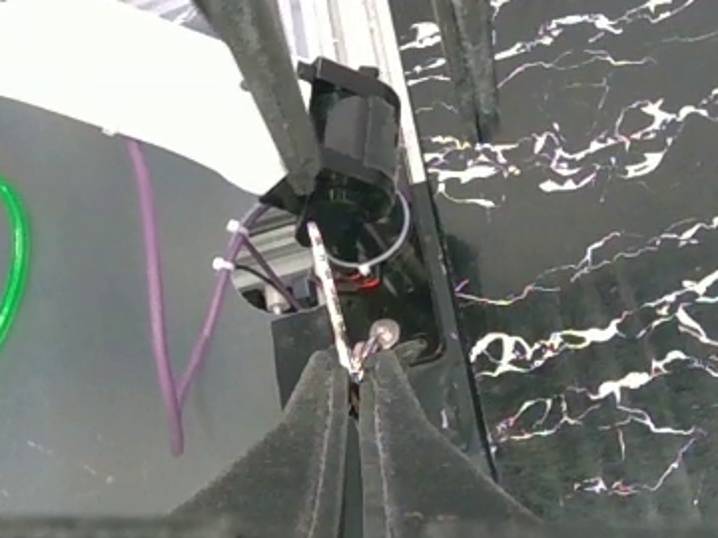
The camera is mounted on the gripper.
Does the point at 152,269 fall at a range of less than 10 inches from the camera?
no

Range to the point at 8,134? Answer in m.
0.745 metres

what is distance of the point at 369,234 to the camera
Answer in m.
0.526 metres

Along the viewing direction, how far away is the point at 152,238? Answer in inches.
25.6 inches

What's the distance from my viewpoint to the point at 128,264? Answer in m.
0.648 metres

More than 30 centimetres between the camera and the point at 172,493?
yes

